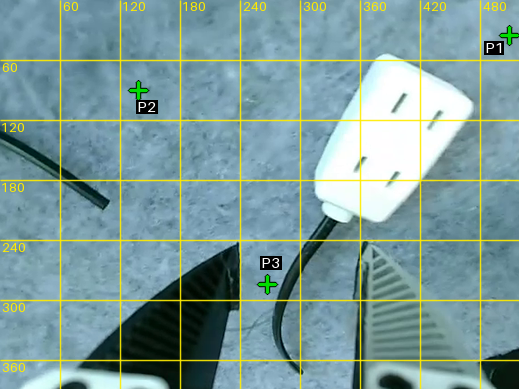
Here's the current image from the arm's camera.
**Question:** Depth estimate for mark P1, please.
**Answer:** ~12.3 cm

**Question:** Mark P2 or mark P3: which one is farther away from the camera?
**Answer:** Mark P3

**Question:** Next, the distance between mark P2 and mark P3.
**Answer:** ~10.1 cm

